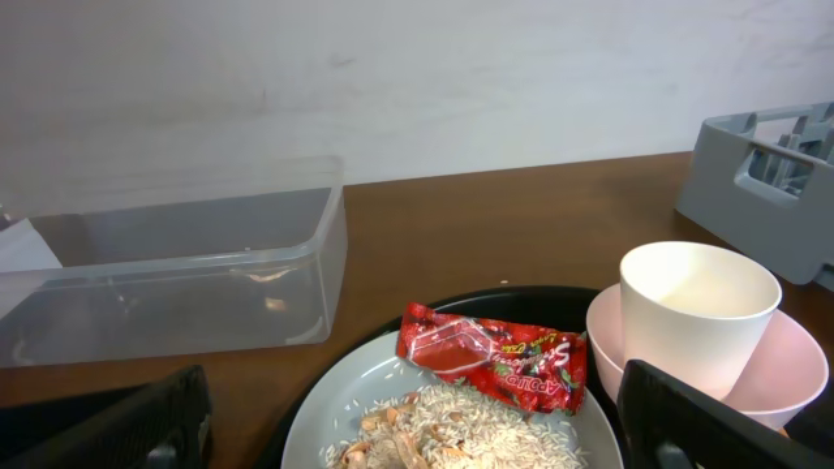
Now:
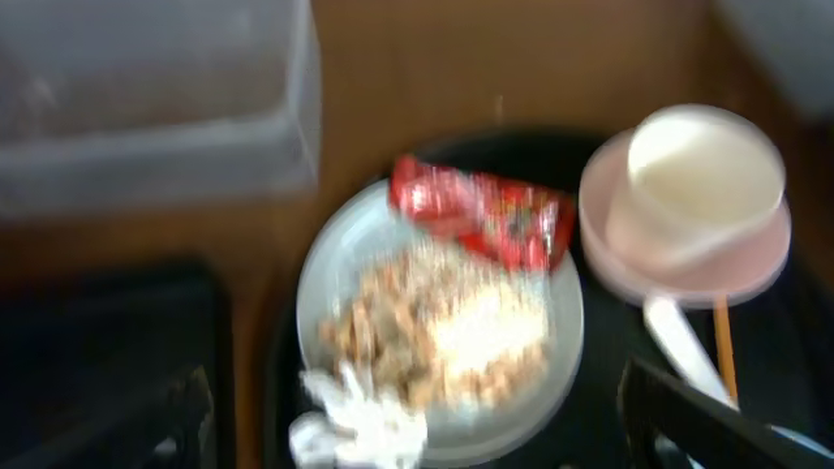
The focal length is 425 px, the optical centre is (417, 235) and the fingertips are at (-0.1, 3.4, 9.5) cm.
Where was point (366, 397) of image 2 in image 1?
out of view
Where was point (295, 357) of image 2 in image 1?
out of view
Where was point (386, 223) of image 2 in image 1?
[392, 368]
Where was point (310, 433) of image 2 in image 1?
out of view
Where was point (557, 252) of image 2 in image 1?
[576, 388]
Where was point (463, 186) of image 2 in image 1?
[471, 330]
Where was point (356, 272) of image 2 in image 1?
[356, 418]
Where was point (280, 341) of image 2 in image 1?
out of view
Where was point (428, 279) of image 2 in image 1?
[435, 419]
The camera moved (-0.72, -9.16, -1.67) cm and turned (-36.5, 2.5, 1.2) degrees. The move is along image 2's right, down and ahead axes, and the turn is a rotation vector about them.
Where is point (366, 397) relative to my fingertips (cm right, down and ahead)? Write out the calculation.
Same point in image 1: out of view, so can't triangulate
Depth ≈ 24.3 cm
Right of the camera = (x - centre x) · depth / focal length = (366 - 417) · 24.3 / 425 = -2.9 cm
Down from the camera = (y - centre y) · depth / focal length = (397 - 235) · 24.3 / 425 = 9.3 cm
Offset = (right, down, depth) - fingertips = (-2.9, 9.3, 24.3) - (-0.1, 3.4, 9.5) = (-2.8, 5.9, 14.8) cm
If I closed now, would that point be between the fingertips? no
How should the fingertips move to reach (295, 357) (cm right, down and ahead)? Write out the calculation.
Same point in image 1: out of view, so can't triangulate
Depth ≈ 28.1 cm
Right of the camera = (x - centre x) · depth / focal length = (295 - 417) · 28.1 / 425 = -8.1 cm
Down from the camera = (y - centre y) · depth / focal length = (357 - 235) · 28.1 / 425 = 8.1 cm
Offset = (right, down, depth) - fingertips = (-8.1, 8.1, 28.1) - (-0.1, 3.4, 9.5) = (-8.0, 4.7, 18.6) cm
If I closed now, would that point be between the fingertips? no
